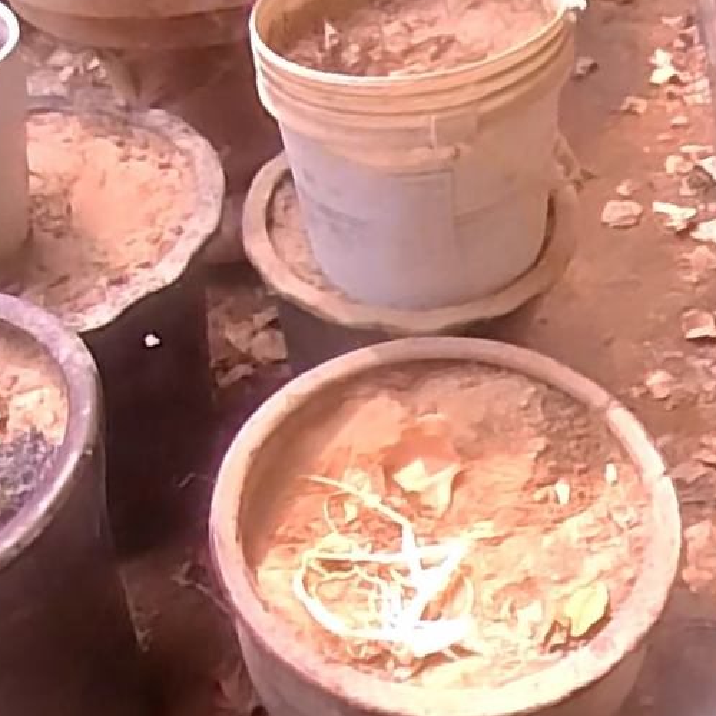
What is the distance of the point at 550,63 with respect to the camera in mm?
708

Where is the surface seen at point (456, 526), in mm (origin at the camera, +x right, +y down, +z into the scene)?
(74, 129, 733)

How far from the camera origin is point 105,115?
997 millimetres

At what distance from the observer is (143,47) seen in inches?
40.83

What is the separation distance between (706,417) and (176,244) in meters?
0.691

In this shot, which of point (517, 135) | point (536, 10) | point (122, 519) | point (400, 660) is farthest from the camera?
point (122, 519)

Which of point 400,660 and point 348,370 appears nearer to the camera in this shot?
point 400,660

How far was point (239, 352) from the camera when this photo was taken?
1.266 meters

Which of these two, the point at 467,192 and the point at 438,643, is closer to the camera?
the point at 438,643

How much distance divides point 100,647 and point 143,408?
219 millimetres

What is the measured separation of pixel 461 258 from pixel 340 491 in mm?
218

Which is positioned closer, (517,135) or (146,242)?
(517,135)

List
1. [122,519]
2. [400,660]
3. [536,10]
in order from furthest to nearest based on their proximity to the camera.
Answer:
[122,519] > [536,10] > [400,660]

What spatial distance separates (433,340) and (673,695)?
17.37 inches

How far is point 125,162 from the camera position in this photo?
96.2 centimetres

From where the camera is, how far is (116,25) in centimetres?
99.4

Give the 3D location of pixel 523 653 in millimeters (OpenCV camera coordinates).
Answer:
(107, 193, 625)

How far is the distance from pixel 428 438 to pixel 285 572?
158 mm

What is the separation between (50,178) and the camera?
0.951m

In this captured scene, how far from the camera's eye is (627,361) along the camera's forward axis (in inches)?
49.08

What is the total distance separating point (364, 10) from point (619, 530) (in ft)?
1.625

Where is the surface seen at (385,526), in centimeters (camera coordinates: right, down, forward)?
(2.1, 13.1, 74.6)

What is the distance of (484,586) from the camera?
67.5cm
